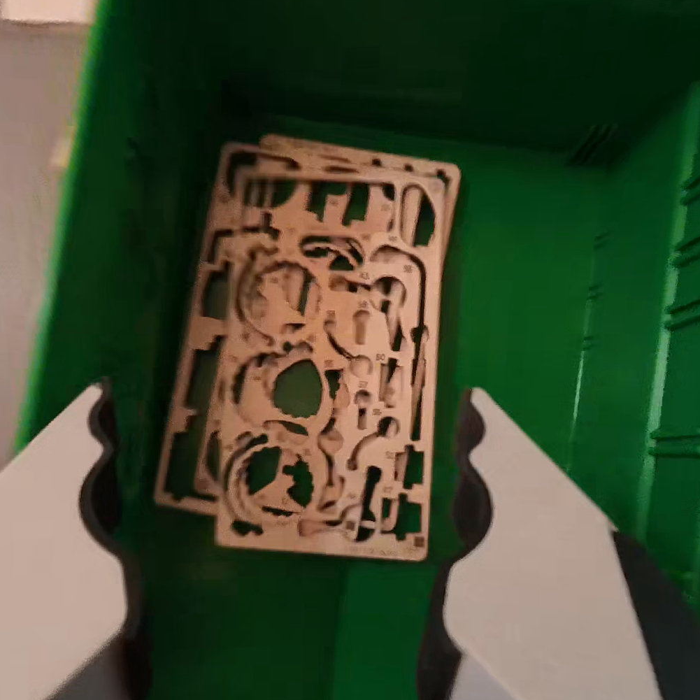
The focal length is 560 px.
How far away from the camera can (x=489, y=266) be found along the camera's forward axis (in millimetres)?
274

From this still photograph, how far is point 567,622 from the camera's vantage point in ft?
0.234

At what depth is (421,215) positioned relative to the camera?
275 mm

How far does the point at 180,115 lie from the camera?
0.232 meters

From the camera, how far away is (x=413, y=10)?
22.3 cm

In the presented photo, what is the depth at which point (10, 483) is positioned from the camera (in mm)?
87

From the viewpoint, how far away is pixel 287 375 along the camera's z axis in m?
0.255

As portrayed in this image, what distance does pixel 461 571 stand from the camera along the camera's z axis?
0.078 m
